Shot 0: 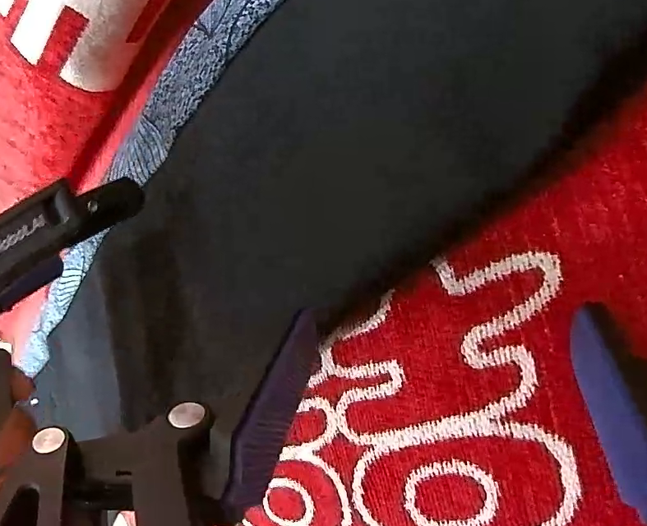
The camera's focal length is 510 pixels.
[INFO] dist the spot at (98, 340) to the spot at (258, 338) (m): 0.17
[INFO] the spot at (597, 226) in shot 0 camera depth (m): 0.11
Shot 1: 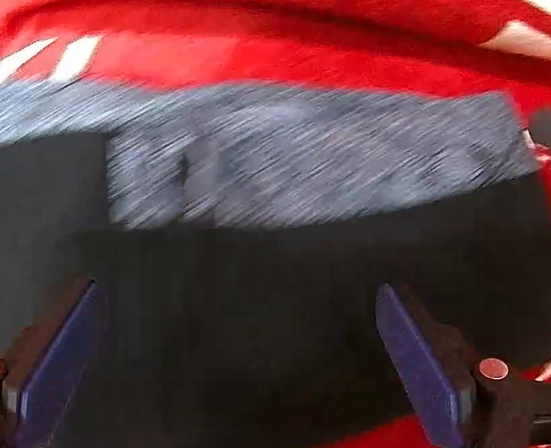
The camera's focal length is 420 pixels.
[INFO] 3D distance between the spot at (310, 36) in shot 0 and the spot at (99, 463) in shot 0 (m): 0.15
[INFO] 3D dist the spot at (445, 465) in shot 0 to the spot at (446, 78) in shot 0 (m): 0.11
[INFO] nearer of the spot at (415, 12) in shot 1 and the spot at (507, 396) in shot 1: spot at (507, 396) in shot 1
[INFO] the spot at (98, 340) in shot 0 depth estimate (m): 0.30
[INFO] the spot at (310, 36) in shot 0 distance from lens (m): 0.17
